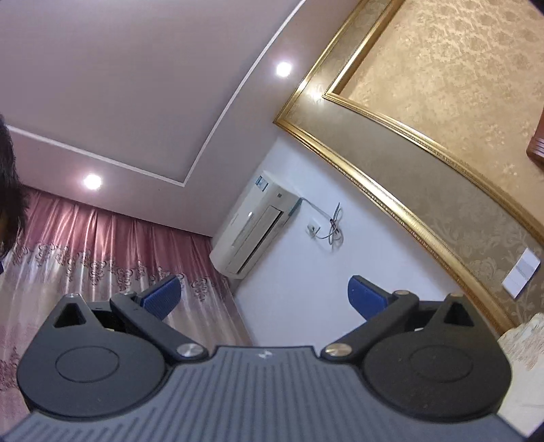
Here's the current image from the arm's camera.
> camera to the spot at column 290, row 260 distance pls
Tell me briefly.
About 1.60 m from the camera.
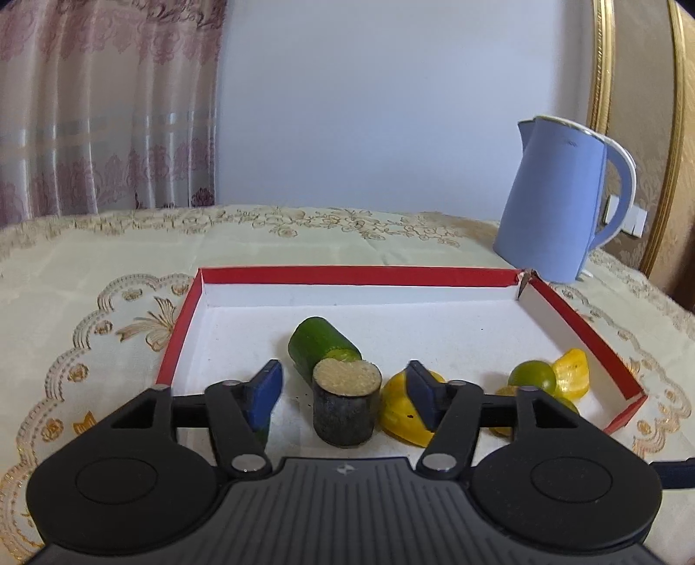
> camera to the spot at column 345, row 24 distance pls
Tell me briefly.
About 0.79 m from the camera.
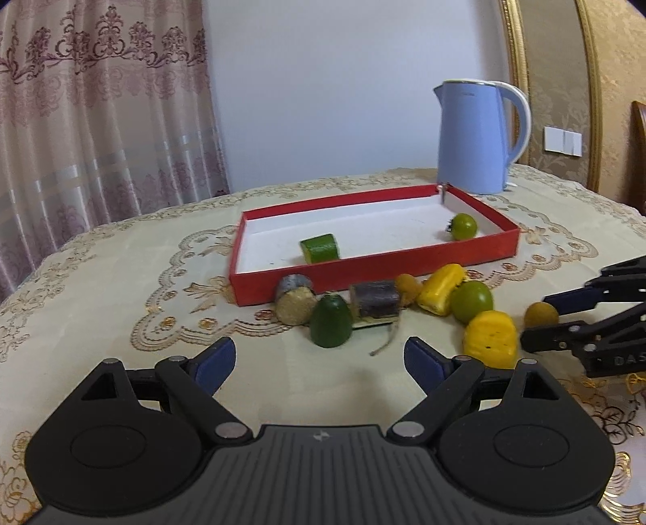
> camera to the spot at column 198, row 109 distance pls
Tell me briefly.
About 1.16 m from the camera.
